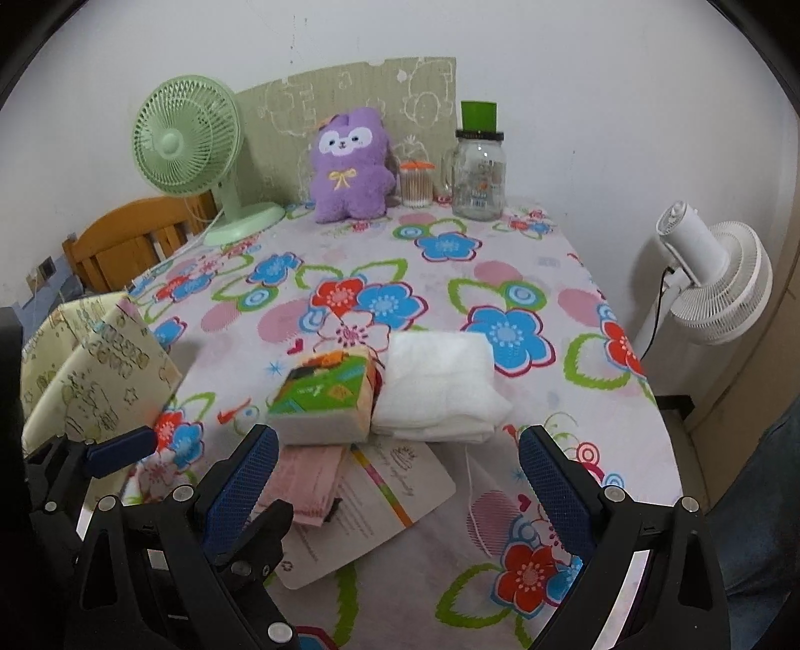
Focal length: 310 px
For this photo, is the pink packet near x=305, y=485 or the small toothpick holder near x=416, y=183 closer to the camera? the pink packet
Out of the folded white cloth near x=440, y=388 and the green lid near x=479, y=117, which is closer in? the folded white cloth
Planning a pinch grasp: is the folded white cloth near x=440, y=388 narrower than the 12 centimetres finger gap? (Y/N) Y
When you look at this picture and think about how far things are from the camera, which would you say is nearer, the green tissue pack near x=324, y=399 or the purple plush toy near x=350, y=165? the green tissue pack
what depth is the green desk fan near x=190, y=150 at approx. 31.2 centimetres
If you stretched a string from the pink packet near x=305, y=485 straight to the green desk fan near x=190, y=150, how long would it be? approx. 47.4 centimetres
